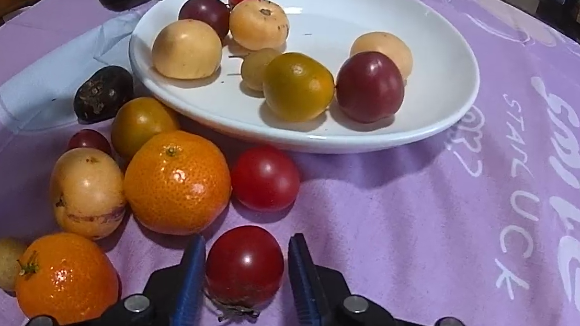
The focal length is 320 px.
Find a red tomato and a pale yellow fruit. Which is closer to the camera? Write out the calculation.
Red tomato: at (264, 175), depth ≈ 14.1 cm
Pale yellow fruit: at (186, 48), depth ≈ 18.9 cm
Comparison: 14.1 < 18.9
Closer to the camera: red tomato
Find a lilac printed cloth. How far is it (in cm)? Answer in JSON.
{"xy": [517, 222], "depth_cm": 13.6}
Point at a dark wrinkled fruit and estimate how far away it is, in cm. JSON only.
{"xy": [99, 100], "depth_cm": 19.5}
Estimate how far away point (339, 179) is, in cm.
15.7
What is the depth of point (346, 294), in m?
0.081
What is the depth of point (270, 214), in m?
0.156
